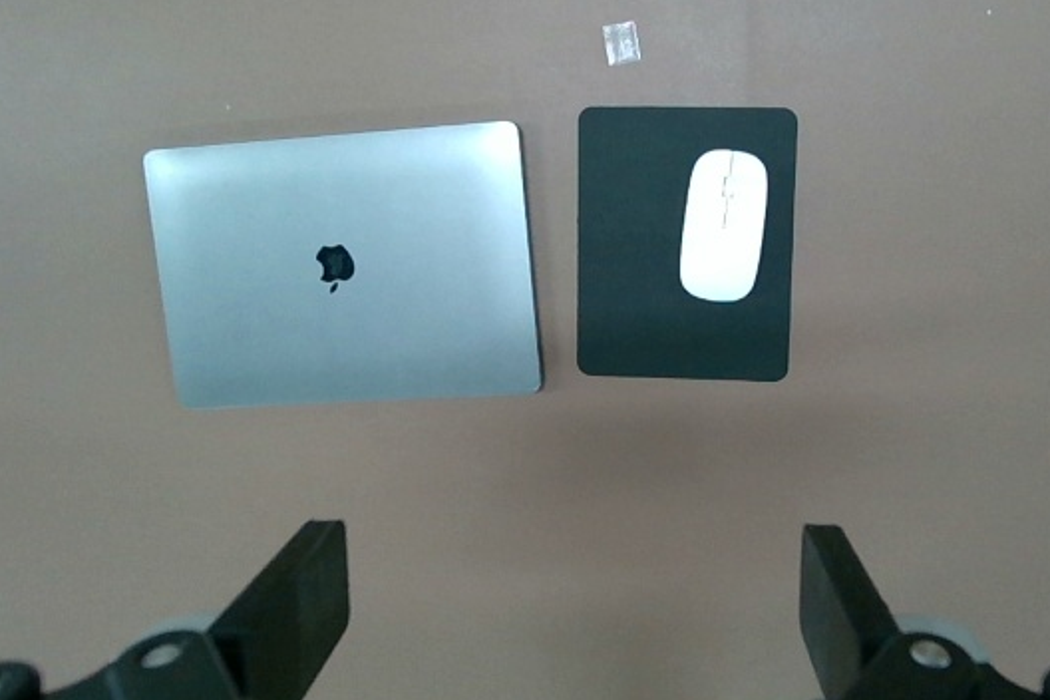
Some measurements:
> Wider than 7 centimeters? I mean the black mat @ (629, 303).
yes
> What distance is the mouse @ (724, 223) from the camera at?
59 centimeters
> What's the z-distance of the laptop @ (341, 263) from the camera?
61 centimeters
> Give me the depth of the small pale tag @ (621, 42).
58 centimeters
